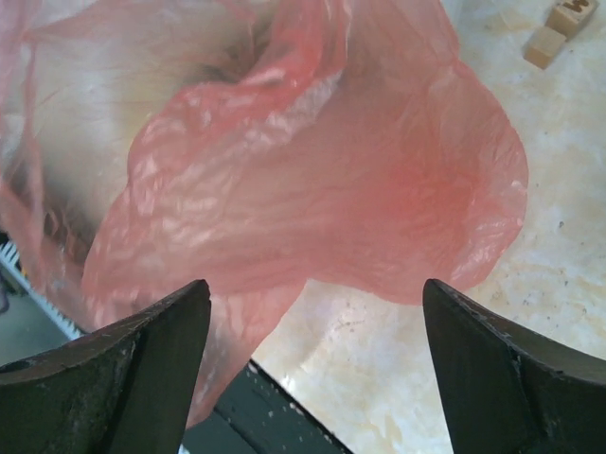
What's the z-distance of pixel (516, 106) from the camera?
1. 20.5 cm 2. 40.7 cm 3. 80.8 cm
2

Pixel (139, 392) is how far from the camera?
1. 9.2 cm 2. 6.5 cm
1

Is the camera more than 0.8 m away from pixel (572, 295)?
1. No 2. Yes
1

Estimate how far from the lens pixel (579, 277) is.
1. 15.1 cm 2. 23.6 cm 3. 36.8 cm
3

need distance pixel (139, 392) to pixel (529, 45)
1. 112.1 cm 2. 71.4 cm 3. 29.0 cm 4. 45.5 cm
4

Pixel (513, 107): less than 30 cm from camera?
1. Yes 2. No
2

